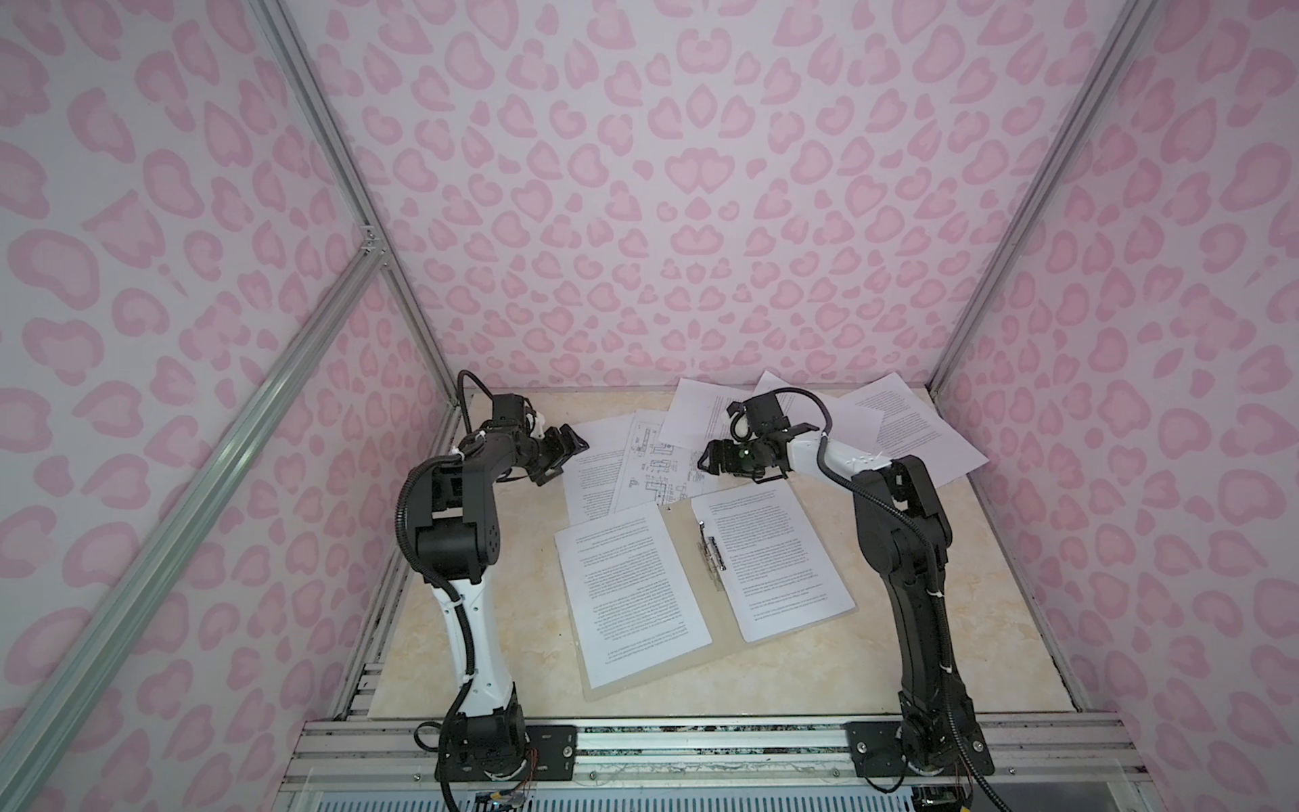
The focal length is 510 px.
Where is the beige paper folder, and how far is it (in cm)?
(702, 572), 93.1 cm
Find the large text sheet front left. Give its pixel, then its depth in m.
(634, 610), 0.887 m
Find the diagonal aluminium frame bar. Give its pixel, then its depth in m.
(157, 566), 0.524 m
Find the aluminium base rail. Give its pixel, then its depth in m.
(674, 762), 0.744 m
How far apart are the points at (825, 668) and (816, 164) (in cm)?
85.5
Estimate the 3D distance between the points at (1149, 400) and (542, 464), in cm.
96.1
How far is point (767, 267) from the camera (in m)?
1.032
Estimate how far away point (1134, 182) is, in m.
0.743
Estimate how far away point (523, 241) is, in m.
0.978
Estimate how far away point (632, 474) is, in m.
1.078
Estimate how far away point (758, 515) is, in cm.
100.8
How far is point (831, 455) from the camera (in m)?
0.700
